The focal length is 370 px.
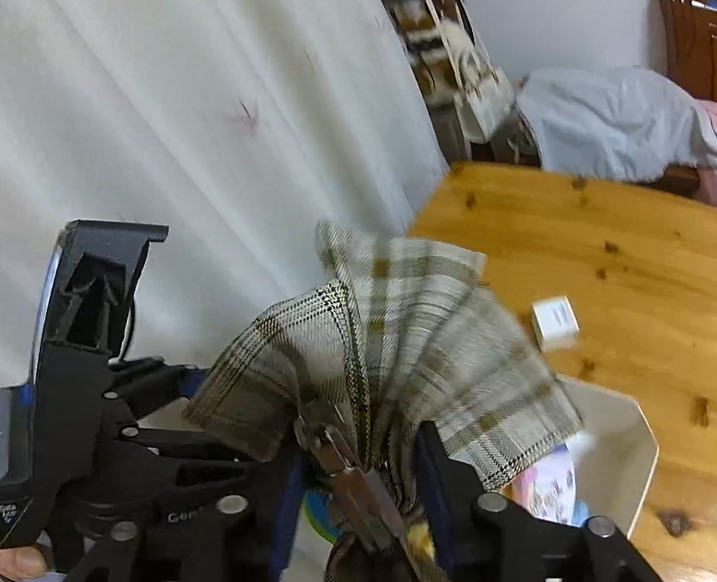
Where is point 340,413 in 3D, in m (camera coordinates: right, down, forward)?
(-0.005, 0.037, 0.107)

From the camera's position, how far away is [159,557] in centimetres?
5.0

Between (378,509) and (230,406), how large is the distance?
5.7 cm

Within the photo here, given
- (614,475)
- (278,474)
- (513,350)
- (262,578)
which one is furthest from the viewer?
(614,475)

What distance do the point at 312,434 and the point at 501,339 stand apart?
0.069 m

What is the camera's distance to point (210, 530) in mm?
58

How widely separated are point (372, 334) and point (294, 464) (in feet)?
0.154

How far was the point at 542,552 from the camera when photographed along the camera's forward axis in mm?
50

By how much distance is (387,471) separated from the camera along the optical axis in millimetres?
105

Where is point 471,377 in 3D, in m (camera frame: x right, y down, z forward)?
(0.037, 0.027, 0.114)

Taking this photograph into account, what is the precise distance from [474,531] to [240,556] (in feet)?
0.160

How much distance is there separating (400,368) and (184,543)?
80 mm

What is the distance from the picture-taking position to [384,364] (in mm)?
113

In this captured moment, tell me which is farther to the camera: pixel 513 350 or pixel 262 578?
pixel 513 350

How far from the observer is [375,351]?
0.114m

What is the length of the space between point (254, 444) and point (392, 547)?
0.056 m

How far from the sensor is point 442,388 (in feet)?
0.367

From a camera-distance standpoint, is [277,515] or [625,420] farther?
[625,420]

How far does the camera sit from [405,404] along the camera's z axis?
0.109 metres

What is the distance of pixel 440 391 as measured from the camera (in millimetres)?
112

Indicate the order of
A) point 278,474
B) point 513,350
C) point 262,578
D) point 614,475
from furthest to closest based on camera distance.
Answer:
point 614,475 → point 513,350 → point 278,474 → point 262,578

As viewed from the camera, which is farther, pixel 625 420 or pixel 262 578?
pixel 625 420

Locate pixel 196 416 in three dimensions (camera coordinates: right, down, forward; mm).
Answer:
(-55, 42, 112)
